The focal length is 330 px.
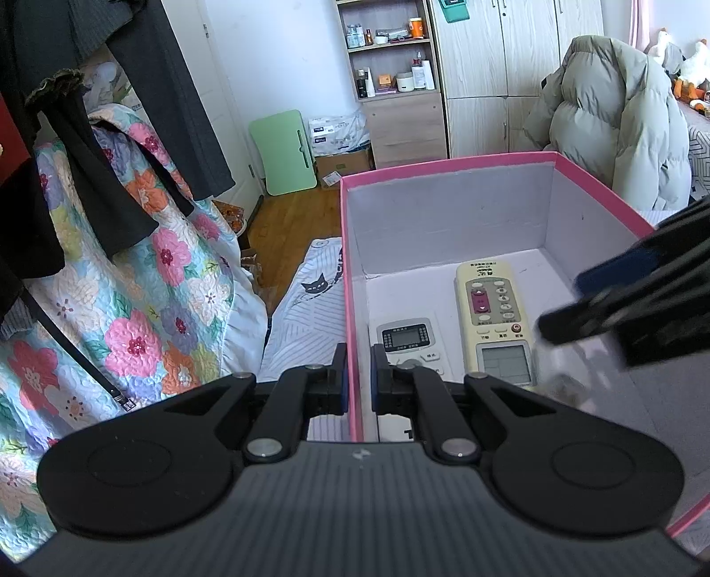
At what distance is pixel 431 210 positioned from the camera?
285mm

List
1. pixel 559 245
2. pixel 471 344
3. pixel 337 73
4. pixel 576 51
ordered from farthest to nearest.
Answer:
pixel 337 73
pixel 576 51
pixel 559 245
pixel 471 344

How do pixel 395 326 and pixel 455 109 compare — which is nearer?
pixel 395 326

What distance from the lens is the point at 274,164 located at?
221.2cm

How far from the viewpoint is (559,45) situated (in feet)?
4.341

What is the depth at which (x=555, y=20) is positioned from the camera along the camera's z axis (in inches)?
48.18

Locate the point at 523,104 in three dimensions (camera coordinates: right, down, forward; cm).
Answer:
(94.6, -99.1, 159.9)

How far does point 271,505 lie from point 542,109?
4.493 ft

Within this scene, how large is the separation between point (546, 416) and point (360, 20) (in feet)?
7.001

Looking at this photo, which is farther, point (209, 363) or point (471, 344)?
point (209, 363)

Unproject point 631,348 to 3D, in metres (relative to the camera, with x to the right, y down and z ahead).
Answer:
(0.096, 0.026, 0.087)

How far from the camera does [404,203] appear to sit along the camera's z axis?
0.917 feet

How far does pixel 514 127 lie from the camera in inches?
66.68

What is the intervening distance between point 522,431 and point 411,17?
2.107 metres

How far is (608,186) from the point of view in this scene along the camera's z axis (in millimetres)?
727

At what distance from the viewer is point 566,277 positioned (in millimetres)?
274

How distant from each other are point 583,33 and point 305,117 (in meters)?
1.896

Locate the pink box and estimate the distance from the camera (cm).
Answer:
(448, 171), 26.4 cm
